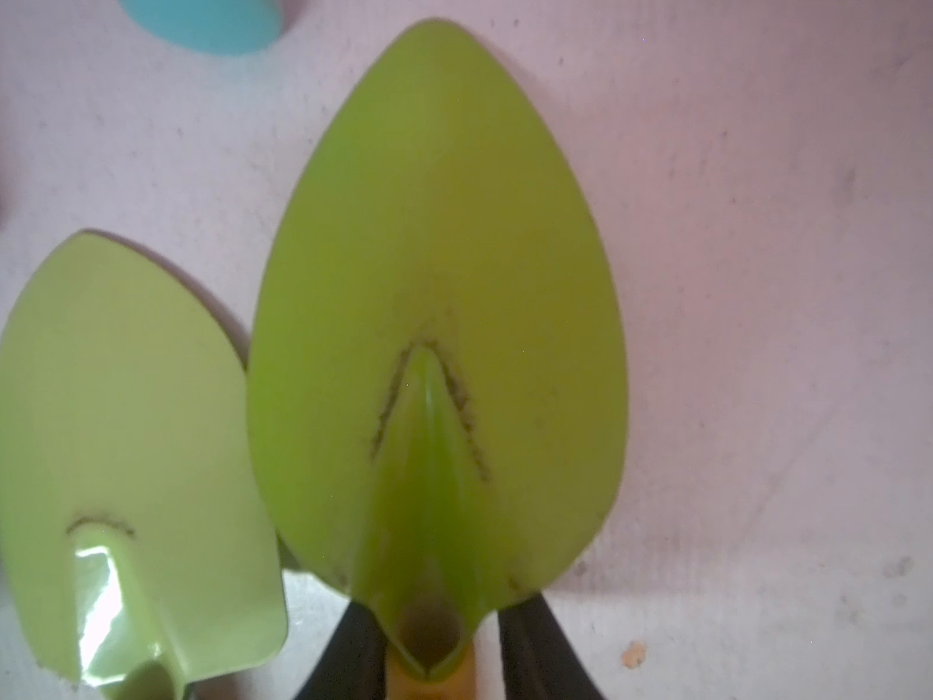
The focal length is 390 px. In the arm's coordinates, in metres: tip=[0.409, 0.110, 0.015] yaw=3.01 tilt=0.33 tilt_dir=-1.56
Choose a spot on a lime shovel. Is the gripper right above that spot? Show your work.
Lime shovel: pixel (141, 545)
Where the gripper would land: (445, 573)
Gap right in the picture ≈ -0.071 m
Gap up in the picture ≈ 0.008 m
Picture right, in the arm's axes = (cos(yaw), sin(yaw)) = (cos(3.01), sin(3.01)) = (-0.991, 0.131)
Picture up, in the arm's axes = (-sin(yaw), cos(yaw)) = (-0.131, -0.991)
Move = gap right × picture right + gap up × picture up = -0.071 × (-0.991, 0.131) + 0.008 × (-0.131, -0.991) = (0.069, -0.017) m
Goal = tip + move = (0.409, 0.110) + (0.069, -0.017) = (0.478, 0.093) m
Distance to move = √(0.069² + (-0.017)²) = 0.071 m
Lined up (within 0.02 m)? 0.071 ≥ 0.02, so no
